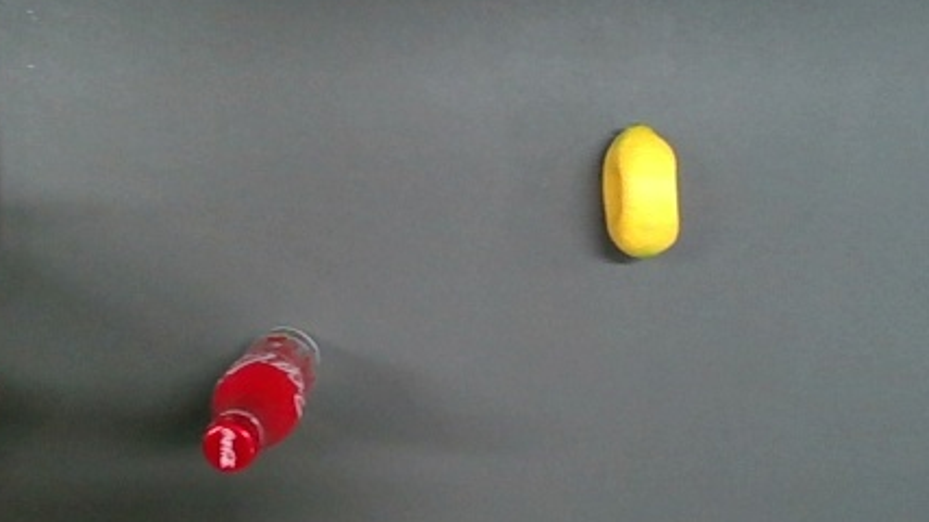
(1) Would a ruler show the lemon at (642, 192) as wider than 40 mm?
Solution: yes
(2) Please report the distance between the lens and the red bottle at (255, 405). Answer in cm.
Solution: approximately 46 cm
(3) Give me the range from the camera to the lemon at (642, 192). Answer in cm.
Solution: approximately 53 cm
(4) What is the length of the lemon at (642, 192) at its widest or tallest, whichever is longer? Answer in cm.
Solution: approximately 9 cm
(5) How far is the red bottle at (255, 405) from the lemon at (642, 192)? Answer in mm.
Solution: approximately 277 mm
